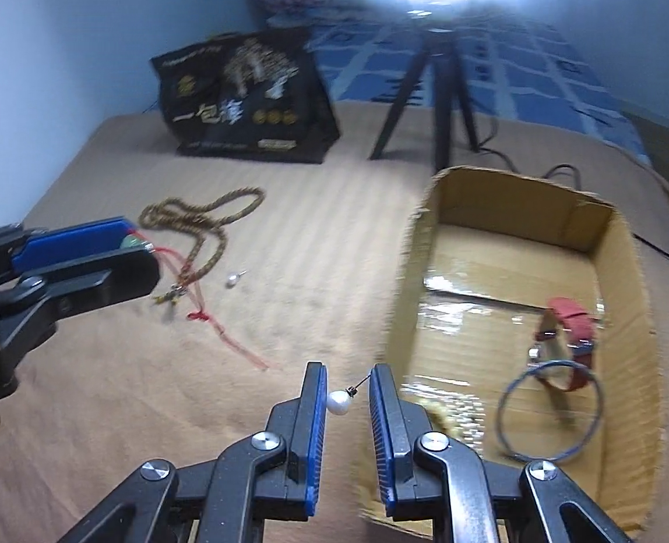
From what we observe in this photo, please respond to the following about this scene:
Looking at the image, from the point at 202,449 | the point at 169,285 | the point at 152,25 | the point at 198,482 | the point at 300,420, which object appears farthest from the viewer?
the point at 152,25

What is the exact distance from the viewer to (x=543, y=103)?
49.0 cm

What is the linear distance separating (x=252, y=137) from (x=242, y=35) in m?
0.130

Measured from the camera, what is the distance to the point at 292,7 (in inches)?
33.88

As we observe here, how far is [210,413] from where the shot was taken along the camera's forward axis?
0.771 ft

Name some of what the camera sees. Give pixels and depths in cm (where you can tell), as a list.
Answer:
- pearl earring (340,403): 12.3 cm
- red-strap watch (570,326): 17.8 cm
- thin bangle (552,413)
- cardboard box (625,294): 20.4 cm

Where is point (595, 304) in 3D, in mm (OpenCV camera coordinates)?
(217, 27, 239)

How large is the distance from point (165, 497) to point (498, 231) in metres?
0.314

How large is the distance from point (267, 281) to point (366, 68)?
528mm

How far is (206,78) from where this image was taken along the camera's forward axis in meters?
0.381

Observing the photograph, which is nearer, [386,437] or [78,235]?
[386,437]

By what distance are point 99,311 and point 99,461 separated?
0.508 feet

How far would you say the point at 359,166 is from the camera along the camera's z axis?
393 mm

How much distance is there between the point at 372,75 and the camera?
23.50 inches

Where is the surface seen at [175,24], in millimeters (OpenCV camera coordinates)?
(-397, -613, 665)

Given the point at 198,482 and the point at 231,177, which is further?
the point at 231,177

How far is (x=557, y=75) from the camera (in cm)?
59.0

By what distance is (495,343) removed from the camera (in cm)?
23.8
